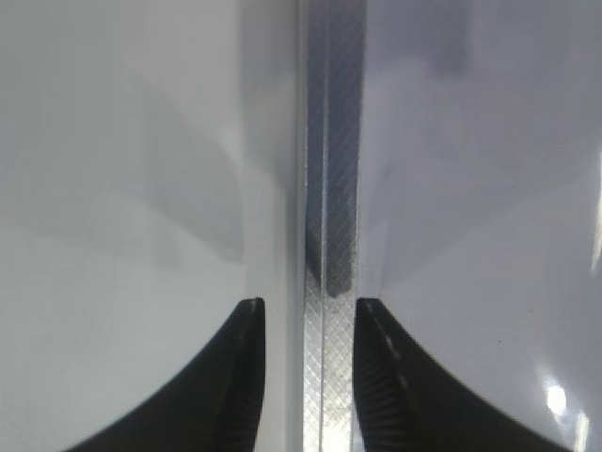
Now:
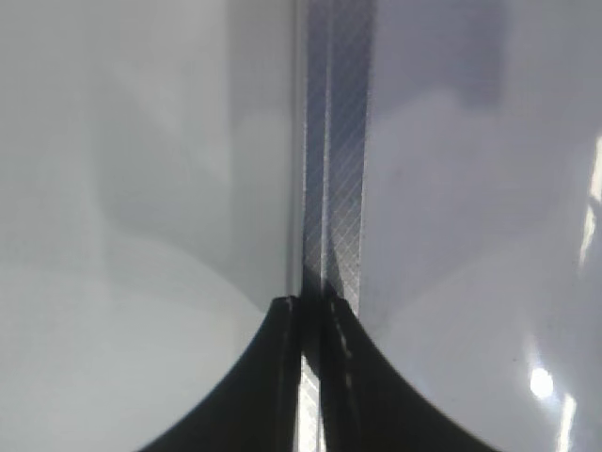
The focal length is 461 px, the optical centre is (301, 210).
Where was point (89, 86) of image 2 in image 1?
[122, 97]
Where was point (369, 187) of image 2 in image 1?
[364, 184]
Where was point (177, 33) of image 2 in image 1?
[197, 52]
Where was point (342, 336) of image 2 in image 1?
on the gripper
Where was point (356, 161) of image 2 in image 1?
[352, 161]
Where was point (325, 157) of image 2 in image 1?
[325, 157]
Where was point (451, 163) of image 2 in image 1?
[438, 162]
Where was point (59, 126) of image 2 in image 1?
[96, 132]
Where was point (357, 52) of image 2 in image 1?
[352, 66]
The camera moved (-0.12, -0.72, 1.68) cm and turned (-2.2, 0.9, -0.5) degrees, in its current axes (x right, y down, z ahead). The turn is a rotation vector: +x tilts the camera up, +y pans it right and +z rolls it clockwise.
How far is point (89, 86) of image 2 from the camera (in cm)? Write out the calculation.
Same point in image 1: (122, 97)
Lens distortion: small
Corrected for the turn = (122, 97) rotated by (2.2, -0.9, 0.5) degrees = (113, 76)
Parallax in x = 113 - 89 = 24 px
Pixels from centre = 113 - 301 = -188 px
Depth = (focal length × move right - pixels from centre × move ahead) / parallax = (461 × (-0.12) - (-188) × 1.68) / 24 = (-55.32 - (-315.84)) / 24 = 260.52 / 24 = 10.9 cm
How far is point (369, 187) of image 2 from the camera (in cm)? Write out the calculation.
Same point in image 1: (364, 184)
Lens distortion: small
Corrected for the turn = (364, 184) rotated by (2.2, -0.9, 0.5) degrees = (357, 167)
Parallax in y = 167 - 187 = -20 px
Pixels from centre = 167 - 210 = -43 px
Depth = (focal length × move down - pixels from centre × move ahead) / parallax = (461 × (-0.72) - (-43) × 1.68) / (-20) = (-331.92 - (-72.24)) / (-20) = -259.68 / (-20) = 13.0 cm
